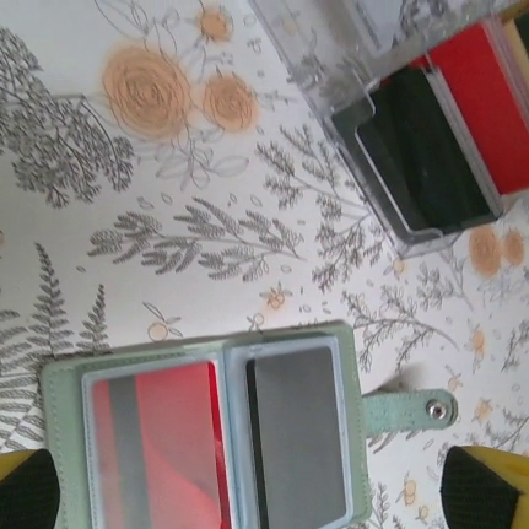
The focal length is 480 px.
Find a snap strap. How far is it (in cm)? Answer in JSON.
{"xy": [410, 409], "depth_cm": 24.4}
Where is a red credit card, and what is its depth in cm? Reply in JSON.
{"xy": [165, 467], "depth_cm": 19.2}
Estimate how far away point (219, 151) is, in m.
0.23
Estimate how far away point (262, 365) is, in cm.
21.6
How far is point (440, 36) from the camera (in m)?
0.23
